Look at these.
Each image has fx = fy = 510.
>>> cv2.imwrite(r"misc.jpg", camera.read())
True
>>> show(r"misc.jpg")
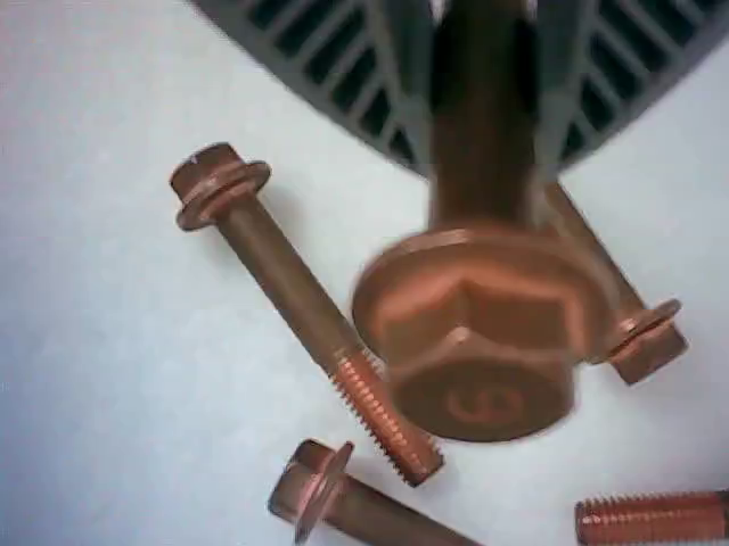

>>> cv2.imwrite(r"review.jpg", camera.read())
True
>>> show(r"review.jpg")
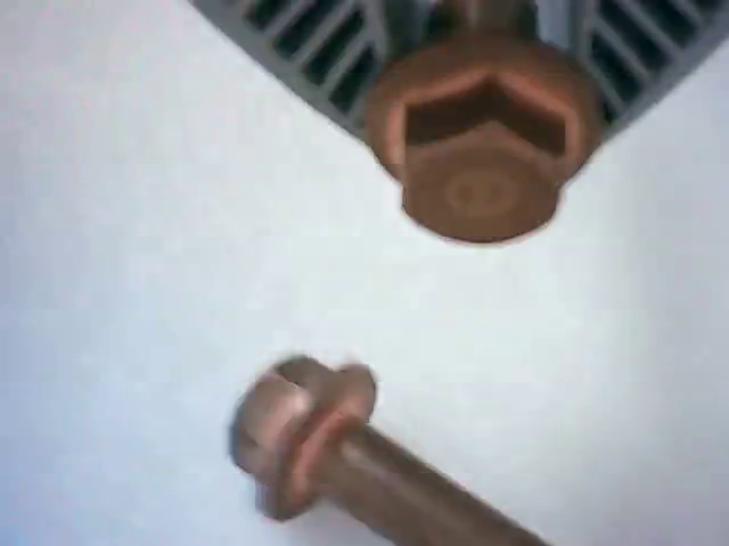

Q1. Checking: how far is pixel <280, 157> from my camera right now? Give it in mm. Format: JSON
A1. {"answer_mm": 158}

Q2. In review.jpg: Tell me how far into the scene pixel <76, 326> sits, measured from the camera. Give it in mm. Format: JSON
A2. {"answer_mm": 197}

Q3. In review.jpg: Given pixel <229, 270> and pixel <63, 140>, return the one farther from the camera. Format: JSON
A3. {"answer": "pixel <229, 270>"}

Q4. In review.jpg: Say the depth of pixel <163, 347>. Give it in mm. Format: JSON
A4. {"answer_mm": 202}

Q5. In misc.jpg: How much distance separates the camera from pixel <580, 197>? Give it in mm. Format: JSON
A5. {"answer_mm": 225}

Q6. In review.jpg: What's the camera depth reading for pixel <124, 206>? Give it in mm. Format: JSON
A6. {"answer_mm": 168}

